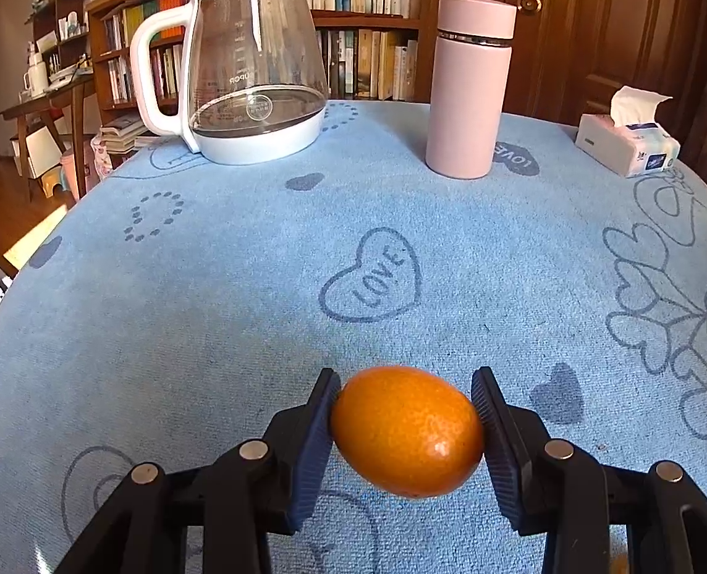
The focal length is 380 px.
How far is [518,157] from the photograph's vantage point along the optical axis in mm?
356

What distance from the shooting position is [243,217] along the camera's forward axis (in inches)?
10.63

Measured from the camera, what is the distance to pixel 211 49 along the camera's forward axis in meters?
0.284

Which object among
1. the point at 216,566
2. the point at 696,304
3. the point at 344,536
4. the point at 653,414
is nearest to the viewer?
the point at 216,566

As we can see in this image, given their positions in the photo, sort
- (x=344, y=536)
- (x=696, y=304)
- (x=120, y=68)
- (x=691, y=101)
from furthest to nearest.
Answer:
(x=120, y=68), (x=691, y=101), (x=696, y=304), (x=344, y=536)

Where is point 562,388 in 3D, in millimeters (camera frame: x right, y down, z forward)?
(104, 53, 166)

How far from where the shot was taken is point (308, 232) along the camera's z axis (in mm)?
256

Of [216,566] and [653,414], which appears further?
[653,414]

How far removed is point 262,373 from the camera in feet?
0.588

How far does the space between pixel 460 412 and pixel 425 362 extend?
9.2 cm

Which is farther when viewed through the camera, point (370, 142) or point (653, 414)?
point (370, 142)

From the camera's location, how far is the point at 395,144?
366mm

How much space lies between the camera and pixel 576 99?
926 mm

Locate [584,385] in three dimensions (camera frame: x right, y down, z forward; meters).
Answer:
(0.118, 0.052, 0.166)

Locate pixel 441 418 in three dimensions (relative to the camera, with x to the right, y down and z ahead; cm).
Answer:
(2.1, 3.3, 8.9)

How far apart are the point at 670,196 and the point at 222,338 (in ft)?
1.497

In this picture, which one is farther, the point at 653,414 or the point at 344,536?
the point at 653,414

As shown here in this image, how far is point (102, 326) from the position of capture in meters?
0.193

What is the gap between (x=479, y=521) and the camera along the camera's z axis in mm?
125

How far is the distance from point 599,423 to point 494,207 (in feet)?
0.610

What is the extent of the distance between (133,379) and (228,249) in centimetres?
10.7

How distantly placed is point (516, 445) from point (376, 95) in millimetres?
1136

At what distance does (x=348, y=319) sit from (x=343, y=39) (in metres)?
1.067
